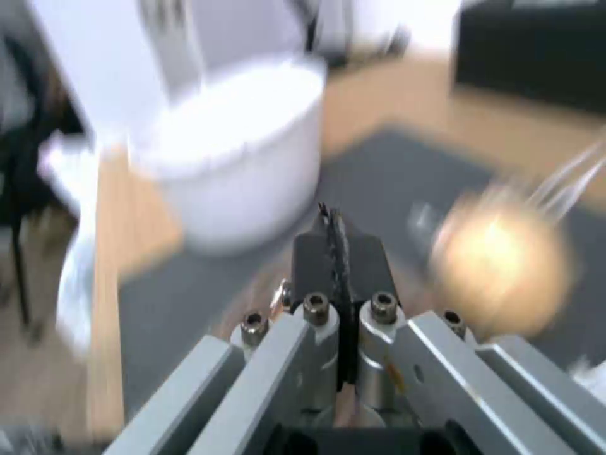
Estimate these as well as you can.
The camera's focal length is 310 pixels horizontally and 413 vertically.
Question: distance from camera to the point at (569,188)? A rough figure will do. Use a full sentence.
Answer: The point at (569,188) has a depth from the camera of 11 in.

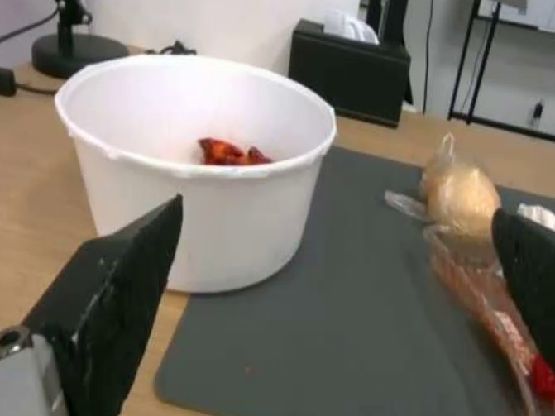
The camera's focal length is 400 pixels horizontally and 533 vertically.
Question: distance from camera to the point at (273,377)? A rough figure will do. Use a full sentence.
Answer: The point at (273,377) has a depth from the camera of 11 in.

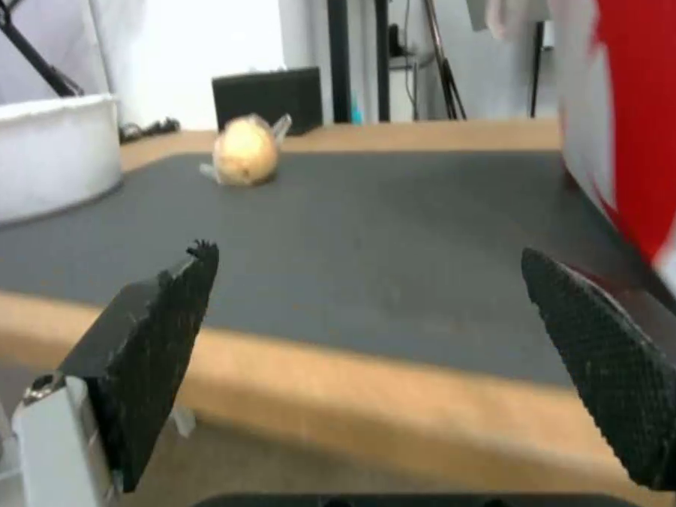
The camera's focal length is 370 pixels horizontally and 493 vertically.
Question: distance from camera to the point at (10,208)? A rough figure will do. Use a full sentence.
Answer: The point at (10,208) has a depth from the camera of 16 in.

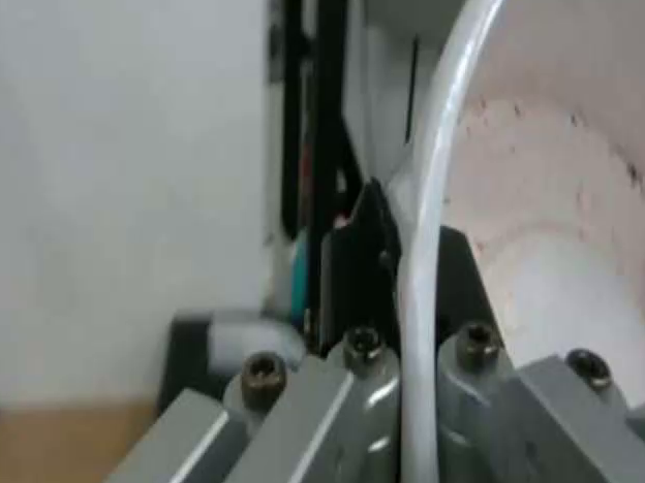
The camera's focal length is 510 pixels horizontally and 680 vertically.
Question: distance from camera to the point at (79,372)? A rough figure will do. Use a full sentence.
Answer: The point at (79,372) has a depth from the camera of 25 in.

